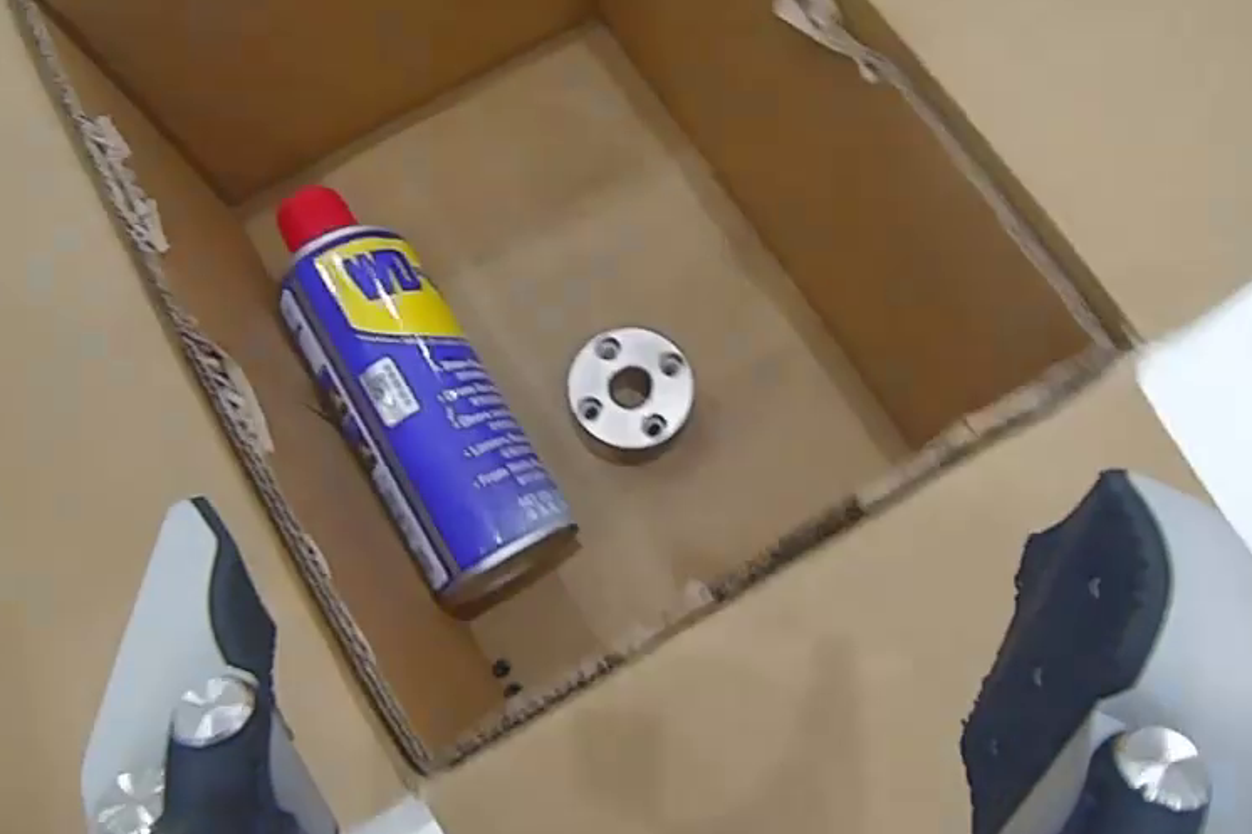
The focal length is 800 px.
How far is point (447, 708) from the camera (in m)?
0.26
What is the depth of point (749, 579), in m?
0.23
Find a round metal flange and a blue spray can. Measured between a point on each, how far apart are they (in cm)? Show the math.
Round metal flange: at (636, 393), depth ≈ 38.9 cm
Blue spray can: at (427, 400), depth ≈ 31.8 cm
Offset in the image plane ≈ 8.2 cm
Depth offset = 38.9 - 31.8 = 7.1 cm
Distance = √(offset in the image plane² + depth offset²) = √(8.2² + 7.1²) = 10.8 cm
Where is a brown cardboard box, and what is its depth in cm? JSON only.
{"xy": [769, 114], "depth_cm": 33.3}
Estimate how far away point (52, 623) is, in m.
0.21
